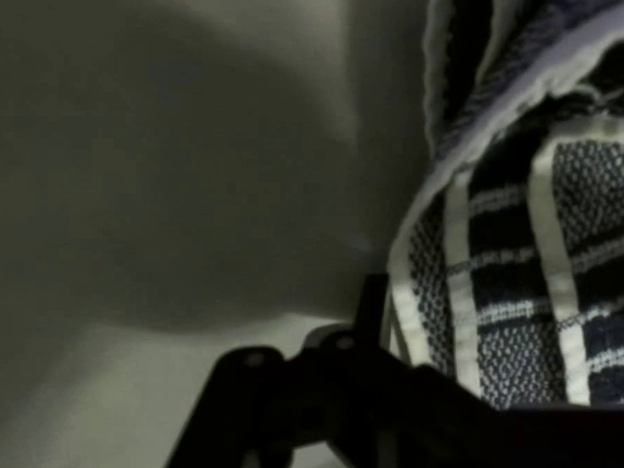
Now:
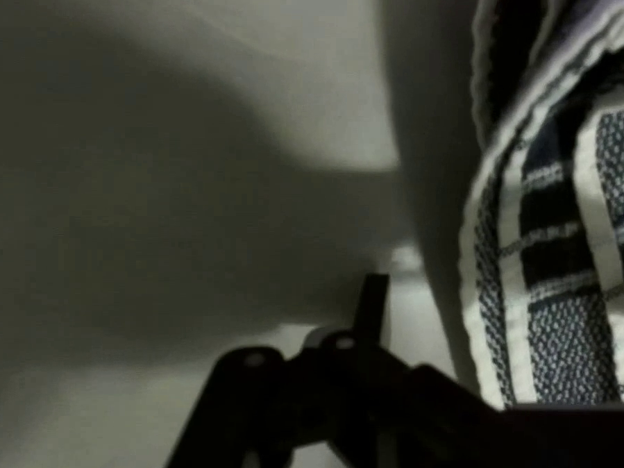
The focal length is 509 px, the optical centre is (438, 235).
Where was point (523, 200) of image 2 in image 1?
[472, 219]
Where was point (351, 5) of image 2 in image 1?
[311, 17]
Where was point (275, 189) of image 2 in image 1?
[226, 195]
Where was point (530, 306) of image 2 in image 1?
[480, 328]
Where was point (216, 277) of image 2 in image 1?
[162, 277]
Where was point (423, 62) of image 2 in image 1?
[384, 77]
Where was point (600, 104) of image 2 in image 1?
[557, 131]
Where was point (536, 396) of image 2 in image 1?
hidden
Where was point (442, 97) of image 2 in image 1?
[403, 113]
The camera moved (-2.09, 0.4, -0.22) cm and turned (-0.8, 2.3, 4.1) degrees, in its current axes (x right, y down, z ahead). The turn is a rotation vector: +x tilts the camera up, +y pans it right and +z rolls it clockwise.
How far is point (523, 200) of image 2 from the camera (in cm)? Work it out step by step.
Same point in image 1: (472, 219)
Lens distortion: small
Corrected for the turn = (472, 219) rotated by (0.8, -2.3, -4.1) degrees = (450, 210)
Parallax in x = 450 - 523 = -73 px
Pixels from centre = 450 - 438 = 12 px
Depth = (focal length * move right - pixels from centre * move ahead) / parallax = (509 * (-2.09) - 12 * (-0.22)) / (-73) = (-1063.81 - (-2.64)) / (-73) = -1061.17 / (-73) = 14.5 cm
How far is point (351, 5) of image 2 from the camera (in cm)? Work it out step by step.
Same point in image 1: (311, 17)
Lens distortion: small
Corrected for the turn = (311, 17) rotated by (0.8, -2.3, -4.1) degrees = (272, 17)
Parallax in x = 272 - 351 = -79 px
Pixels from centre = 272 - 438 = -166 px
Depth = (focal length * move right - pixels from centre * move ahead) / parallax = (509 * (-2.09) - (-166) * (-0.22)) / (-79) = (-1063.81 - 36.52) / (-79) = -1100.33 / (-79) = 13.9 cm
